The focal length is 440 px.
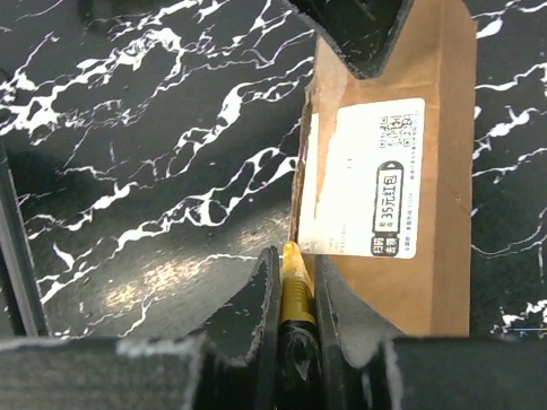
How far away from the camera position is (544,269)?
25.8 cm

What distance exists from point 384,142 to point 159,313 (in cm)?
18.9

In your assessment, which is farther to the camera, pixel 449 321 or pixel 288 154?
pixel 288 154

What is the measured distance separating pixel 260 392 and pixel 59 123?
0.339 meters

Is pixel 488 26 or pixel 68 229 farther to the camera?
pixel 68 229

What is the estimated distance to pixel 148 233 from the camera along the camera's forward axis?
12.41 inches

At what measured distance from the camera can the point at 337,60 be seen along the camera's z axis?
231 millimetres

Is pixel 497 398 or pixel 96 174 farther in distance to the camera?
pixel 96 174

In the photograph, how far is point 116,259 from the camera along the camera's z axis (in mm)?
315

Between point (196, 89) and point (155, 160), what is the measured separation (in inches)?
2.40

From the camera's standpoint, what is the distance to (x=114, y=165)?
13.09 inches

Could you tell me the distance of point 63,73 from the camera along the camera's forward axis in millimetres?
361

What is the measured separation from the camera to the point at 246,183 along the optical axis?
30.9cm

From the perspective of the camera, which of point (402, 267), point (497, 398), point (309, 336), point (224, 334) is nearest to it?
point (497, 398)

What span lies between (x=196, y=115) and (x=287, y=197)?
9.4 cm

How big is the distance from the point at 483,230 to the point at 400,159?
109 millimetres

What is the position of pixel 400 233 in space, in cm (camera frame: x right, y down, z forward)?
(5.7, 1.3, 19.3)

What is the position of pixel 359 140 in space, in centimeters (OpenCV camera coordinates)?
(4.2, -3.1, 21.3)

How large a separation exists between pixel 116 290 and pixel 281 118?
0.165m

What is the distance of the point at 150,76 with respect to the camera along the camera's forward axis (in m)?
0.344

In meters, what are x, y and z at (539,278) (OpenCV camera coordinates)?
(0.162, 0.045, 0.258)

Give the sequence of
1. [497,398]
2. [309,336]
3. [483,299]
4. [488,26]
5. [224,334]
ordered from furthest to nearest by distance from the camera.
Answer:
[488,26] > [483,299] > [309,336] > [224,334] > [497,398]

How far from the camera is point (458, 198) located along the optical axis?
0.212m
